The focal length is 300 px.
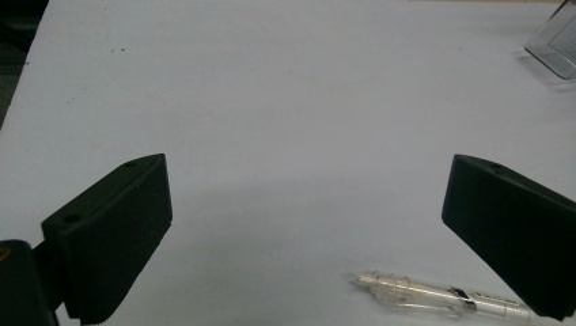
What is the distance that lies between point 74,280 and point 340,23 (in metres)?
0.337

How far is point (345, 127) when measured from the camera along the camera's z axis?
23.6cm

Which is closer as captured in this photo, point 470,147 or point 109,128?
point 109,128

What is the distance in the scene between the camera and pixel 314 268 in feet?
0.550

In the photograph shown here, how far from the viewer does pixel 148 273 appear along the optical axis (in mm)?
152

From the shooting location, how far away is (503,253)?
0.078m

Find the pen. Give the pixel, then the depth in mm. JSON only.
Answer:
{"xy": [440, 300], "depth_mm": 167}

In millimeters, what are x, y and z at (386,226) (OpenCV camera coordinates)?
(64, 41, 191)

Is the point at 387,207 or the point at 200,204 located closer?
the point at 200,204

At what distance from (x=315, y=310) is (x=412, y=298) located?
57 millimetres

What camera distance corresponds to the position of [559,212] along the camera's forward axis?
0.213 feet

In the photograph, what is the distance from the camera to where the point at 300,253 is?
0.562ft

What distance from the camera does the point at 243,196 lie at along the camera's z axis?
0.187 meters

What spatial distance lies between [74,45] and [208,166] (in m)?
0.162

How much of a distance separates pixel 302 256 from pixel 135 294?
89 mm

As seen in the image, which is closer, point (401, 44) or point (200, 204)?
point (200, 204)

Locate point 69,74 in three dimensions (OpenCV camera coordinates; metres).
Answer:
(-0.164, -0.067, 0.220)

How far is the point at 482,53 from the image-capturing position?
1.116ft
